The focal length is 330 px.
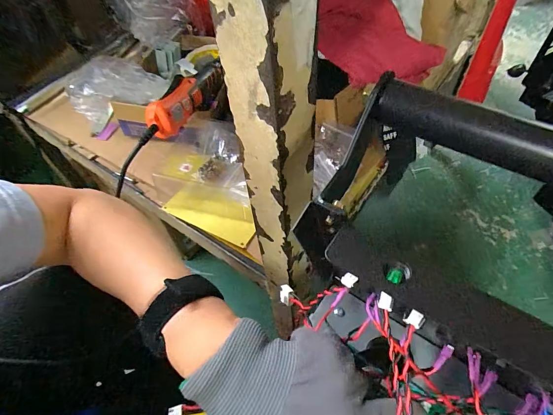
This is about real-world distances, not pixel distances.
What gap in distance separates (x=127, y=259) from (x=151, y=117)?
9.37 inches

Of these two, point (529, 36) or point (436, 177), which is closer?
point (436, 177)

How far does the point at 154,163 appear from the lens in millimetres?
538

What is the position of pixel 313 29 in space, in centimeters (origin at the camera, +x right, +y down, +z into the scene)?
(1.9, -9.0, 16.4)

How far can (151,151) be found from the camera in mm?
553

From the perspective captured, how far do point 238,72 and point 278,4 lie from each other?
0.145 ft

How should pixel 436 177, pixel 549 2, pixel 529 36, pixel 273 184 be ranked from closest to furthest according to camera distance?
pixel 273 184, pixel 436 177, pixel 529 36, pixel 549 2

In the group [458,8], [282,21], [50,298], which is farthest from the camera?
[458,8]

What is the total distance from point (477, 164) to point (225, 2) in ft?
3.437

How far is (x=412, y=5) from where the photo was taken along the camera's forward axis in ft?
1.484

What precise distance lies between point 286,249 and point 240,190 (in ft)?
0.437

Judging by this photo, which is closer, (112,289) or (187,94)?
(112,289)

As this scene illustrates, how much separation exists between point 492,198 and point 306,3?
0.932 m

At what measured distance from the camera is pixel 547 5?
5.264 ft

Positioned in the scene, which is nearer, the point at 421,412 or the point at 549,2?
the point at 421,412

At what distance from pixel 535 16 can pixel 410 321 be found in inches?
82.34

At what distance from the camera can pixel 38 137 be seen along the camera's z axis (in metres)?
0.703

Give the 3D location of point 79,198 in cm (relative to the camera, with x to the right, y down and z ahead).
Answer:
(-17.3, -0.8, 28.6)

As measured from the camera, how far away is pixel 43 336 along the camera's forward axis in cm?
36.5

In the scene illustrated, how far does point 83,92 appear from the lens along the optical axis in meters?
0.510

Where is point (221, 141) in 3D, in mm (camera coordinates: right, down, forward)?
(-88, -105, 520)

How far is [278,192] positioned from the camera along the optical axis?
0.239m

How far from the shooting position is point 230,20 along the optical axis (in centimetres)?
15.5
